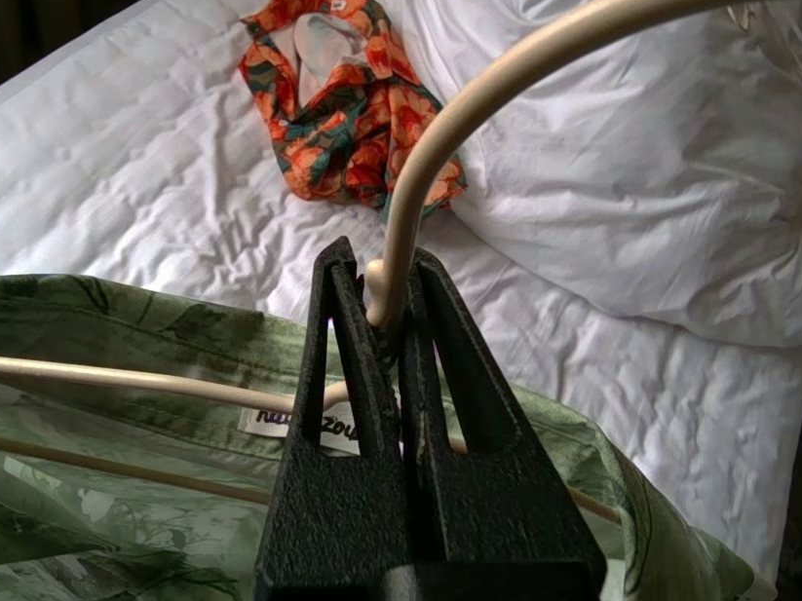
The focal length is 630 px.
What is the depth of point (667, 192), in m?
0.777
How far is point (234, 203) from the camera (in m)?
0.821
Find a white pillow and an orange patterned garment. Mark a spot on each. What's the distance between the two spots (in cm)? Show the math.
White pillow: at (642, 156), depth ≈ 76.3 cm
Orange patterned garment: at (346, 96), depth ≈ 82.2 cm
Gap in the image plane ≈ 37.2 cm
Depth gap = 82.2 - 76.3 = 5.9 cm
Straight-line distance = √(gap in the image plane² + depth gap²) = √(37.2² + 5.9²) = 37.7 cm
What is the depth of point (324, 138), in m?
0.830
